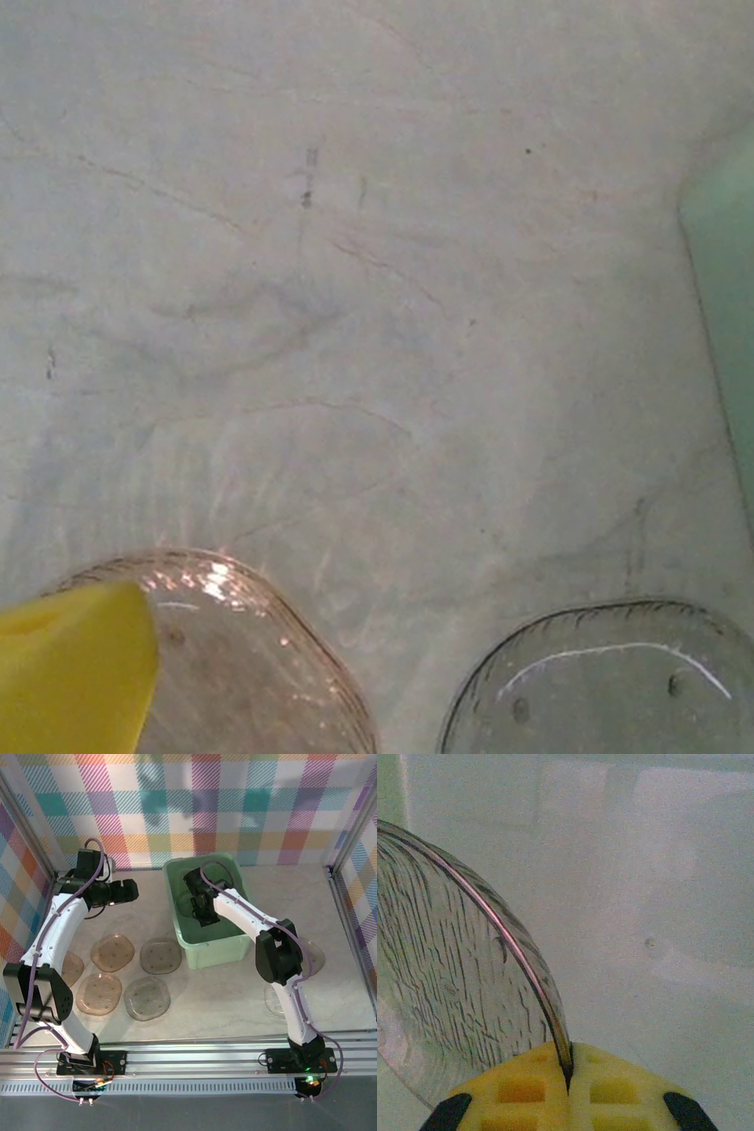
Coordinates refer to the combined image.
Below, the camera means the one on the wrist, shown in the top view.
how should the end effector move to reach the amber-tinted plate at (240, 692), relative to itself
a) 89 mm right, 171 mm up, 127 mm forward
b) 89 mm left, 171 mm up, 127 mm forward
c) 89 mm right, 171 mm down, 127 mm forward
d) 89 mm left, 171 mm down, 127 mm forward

d)

